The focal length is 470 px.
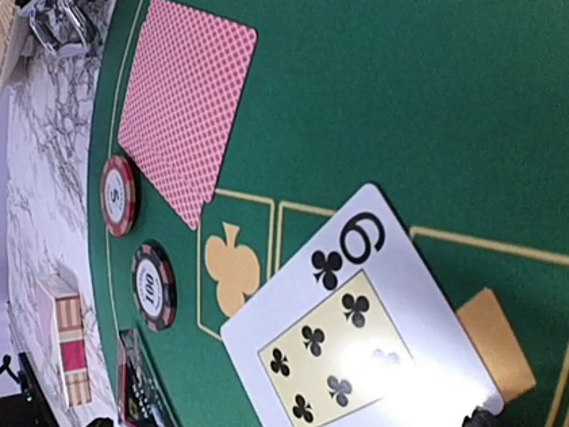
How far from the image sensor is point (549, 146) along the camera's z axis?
7.9cm

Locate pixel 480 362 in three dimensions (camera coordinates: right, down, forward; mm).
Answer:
(43, 33, 93)

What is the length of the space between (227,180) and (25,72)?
41.5 centimetres

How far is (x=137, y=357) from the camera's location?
0.220m

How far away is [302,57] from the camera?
0.417ft

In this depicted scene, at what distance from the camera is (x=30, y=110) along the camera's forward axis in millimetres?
418

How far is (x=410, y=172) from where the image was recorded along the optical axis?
0.342 ft

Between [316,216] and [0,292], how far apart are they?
707 mm

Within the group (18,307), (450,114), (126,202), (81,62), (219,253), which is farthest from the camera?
(18,307)

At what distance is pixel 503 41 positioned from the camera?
3.31 inches

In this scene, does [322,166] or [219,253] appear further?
[219,253]

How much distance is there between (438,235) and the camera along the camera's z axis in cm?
10.0

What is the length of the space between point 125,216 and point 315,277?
12.0 centimetres

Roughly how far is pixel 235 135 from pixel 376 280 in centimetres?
7.0

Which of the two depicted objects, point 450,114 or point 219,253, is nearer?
point 450,114

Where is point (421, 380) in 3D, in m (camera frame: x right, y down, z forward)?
(0.033, 0.040, 0.104)

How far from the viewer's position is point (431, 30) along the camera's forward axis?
96 mm

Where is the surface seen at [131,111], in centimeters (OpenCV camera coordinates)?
(-7.4, -4.9, 21.4)

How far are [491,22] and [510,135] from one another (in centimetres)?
2.5

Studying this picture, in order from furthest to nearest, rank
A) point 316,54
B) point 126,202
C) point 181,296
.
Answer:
1. point 126,202
2. point 181,296
3. point 316,54

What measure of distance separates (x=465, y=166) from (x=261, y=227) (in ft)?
0.231

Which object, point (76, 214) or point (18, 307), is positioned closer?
point (76, 214)

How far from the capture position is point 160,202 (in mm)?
196
